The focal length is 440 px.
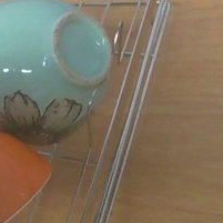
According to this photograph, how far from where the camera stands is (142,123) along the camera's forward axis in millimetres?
383

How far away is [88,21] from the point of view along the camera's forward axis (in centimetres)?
30.6

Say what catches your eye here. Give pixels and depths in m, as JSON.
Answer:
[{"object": "green bowl", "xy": [29, 68], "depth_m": 0.288}]

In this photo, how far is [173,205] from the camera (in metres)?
0.340

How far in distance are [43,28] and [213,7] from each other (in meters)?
0.204

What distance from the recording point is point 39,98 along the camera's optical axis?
294mm

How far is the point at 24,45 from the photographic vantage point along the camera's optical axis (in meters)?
0.290

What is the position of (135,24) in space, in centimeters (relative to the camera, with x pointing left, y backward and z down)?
(-2.3, -44.4, -8.6)

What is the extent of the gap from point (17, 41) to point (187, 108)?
16.0cm

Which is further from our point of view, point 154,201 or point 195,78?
point 195,78

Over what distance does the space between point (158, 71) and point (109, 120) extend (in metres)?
0.064

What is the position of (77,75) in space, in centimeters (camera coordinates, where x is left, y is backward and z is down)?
(2.3, -29.2, -2.4)

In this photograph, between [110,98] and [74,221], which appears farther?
[110,98]

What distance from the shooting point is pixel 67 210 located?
35.5 cm

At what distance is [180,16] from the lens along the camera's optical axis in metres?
0.437

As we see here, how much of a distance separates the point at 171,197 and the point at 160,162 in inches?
1.16

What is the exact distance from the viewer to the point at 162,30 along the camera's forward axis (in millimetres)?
423
